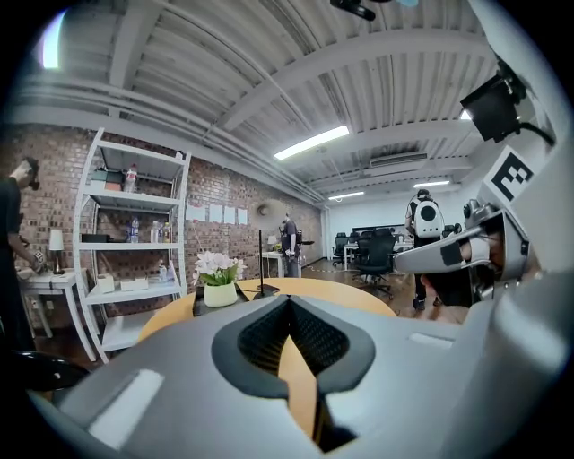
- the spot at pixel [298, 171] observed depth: 3583 mm
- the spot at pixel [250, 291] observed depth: 720 mm
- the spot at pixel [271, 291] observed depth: 695 mm
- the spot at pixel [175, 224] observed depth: 1495 mm
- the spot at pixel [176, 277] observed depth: 1226 mm
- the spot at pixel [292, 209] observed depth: 4011 mm
